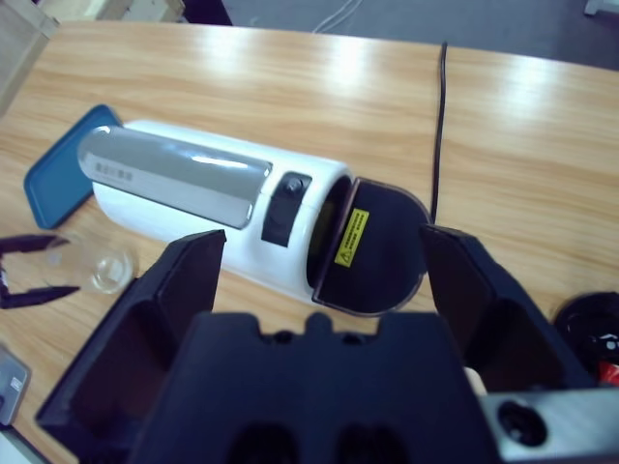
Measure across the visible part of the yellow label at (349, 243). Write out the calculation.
Physical span ~ 4.5 cm
Edges: (342, 264), (361, 210)
Span in pixels = sqrt((361 - 342)**2 + (264 - 210)**2) = 57 px
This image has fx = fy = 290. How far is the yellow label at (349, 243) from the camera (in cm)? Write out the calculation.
Depth = focal length * physical span / span in pixels = 290 * 4.5 / 57 = 22.9 cm
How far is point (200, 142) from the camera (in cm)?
21.4
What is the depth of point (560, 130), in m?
0.363
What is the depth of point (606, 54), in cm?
111.6
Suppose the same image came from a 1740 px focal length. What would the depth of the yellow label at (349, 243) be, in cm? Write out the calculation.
Depth = focal length * physical span / span in pixels = 1740 * 4.5 / 57 = 137.4 cm
